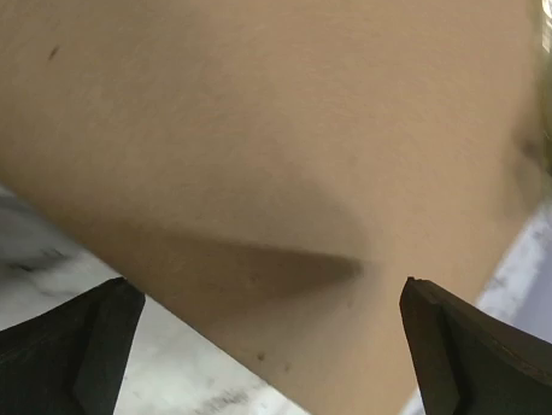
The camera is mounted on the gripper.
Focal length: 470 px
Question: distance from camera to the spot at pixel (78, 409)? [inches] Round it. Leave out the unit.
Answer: 4

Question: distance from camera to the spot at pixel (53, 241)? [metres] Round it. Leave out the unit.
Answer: 0.15

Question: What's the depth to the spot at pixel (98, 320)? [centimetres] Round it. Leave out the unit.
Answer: 12

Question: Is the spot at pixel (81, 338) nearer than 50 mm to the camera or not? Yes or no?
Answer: no

